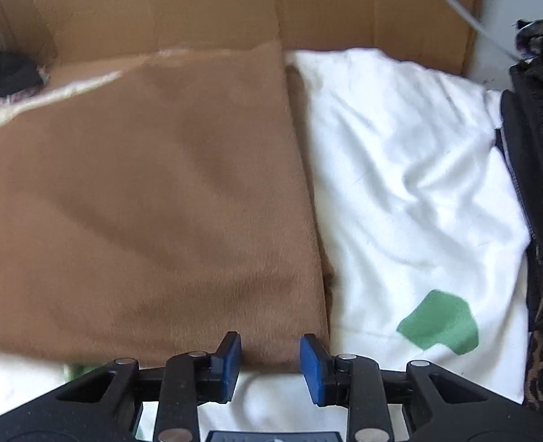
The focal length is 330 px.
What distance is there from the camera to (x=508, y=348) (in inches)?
5.54

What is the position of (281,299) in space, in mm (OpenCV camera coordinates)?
(5, 43, 181)

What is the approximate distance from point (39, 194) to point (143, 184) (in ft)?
0.42

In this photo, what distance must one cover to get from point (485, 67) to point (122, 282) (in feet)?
1.38

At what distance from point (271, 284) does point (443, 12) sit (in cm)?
33.1

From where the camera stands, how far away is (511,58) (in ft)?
0.90

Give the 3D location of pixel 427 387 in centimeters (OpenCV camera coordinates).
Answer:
(3.8, 4.0, 6.8)

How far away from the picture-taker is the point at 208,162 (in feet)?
0.82

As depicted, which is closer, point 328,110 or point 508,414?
point 508,414

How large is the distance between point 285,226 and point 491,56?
319 mm

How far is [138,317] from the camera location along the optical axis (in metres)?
0.18

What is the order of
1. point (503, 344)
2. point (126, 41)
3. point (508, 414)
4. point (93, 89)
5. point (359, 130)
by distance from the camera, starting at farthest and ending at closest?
point (126, 41) > point (93, 89) > point (359, 130) > point (503, 344) > point (508, 414)

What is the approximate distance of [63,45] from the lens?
1.740 feet

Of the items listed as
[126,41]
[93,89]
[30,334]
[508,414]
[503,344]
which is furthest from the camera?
[126,41]

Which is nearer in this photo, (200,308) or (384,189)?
(200,308)

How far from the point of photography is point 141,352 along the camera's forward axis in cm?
16.8

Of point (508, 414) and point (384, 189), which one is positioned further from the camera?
point (384, 189)

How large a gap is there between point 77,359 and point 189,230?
0.11m

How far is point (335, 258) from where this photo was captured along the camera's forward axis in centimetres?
20.1

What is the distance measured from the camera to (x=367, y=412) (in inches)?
2.39

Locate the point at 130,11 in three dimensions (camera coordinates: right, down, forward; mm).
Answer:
(-226, -344, 430)

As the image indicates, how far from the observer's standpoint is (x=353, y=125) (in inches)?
10.57

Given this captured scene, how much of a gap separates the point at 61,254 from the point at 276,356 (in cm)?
17.9
